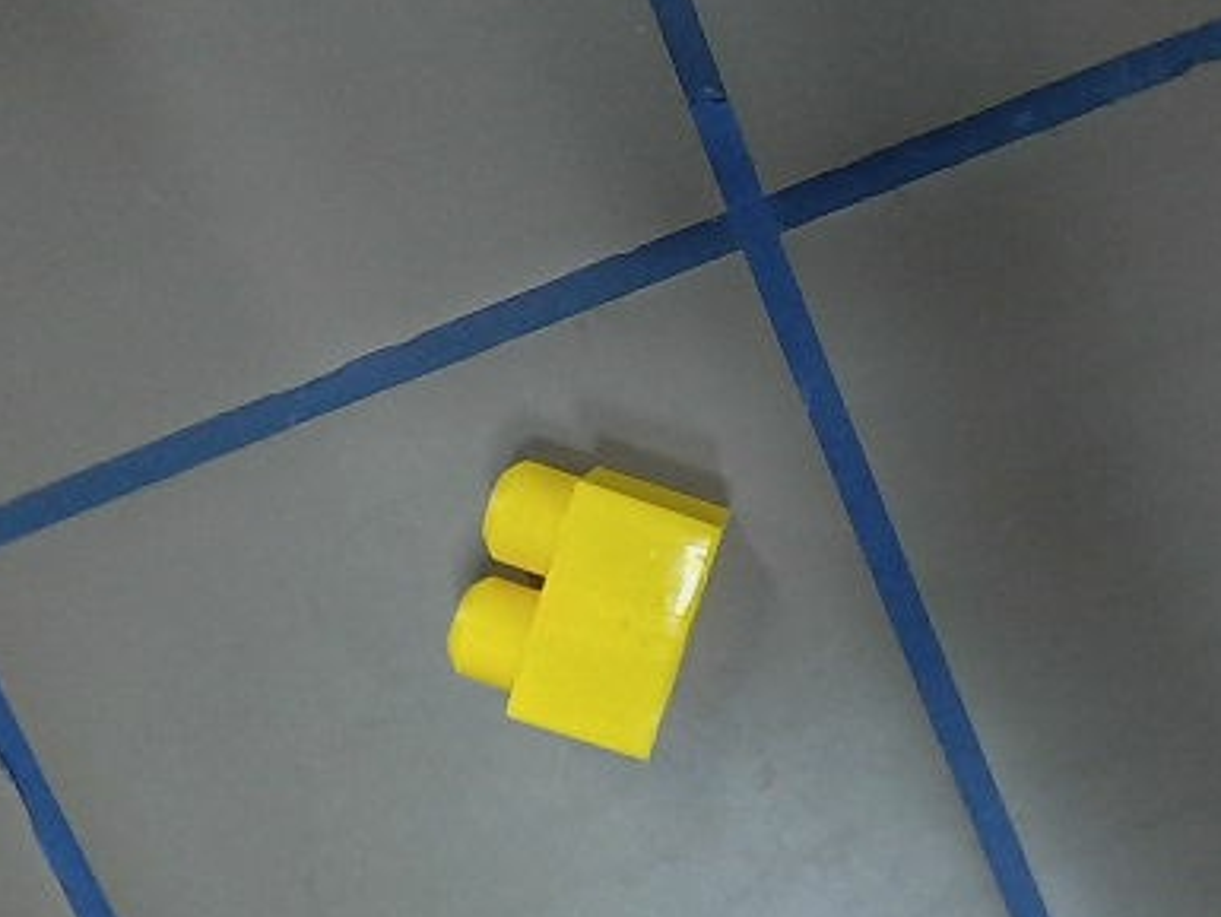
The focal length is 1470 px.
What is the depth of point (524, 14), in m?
0.37
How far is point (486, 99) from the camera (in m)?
0.38
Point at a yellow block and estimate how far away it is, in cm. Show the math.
Position in the image: (597, 610)
Edge pixels: (538, 729), (621, 475)
Size in pixels = sqrt((621 - 538)**2 + (729 - 475)**2) = 267 px
Actual size ~ 6.6 cm
Depth = focal length * actual size / size in pixels = 1470 * 6.6 / 267 = 36.3 cm
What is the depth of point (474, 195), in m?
0.38
